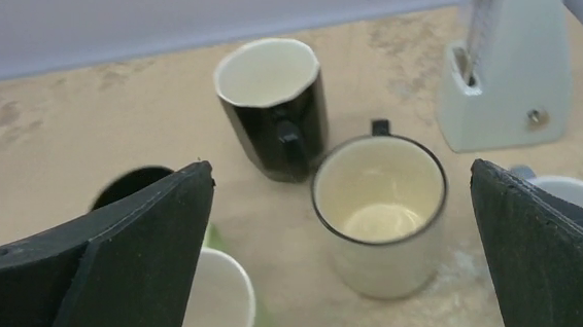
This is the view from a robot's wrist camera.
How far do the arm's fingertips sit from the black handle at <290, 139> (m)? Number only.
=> 0.171
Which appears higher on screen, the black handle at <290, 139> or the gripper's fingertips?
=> the black handle at <290, 139>
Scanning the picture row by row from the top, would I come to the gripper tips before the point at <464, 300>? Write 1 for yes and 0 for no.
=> 1
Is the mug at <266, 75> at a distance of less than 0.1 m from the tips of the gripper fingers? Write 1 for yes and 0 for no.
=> 0
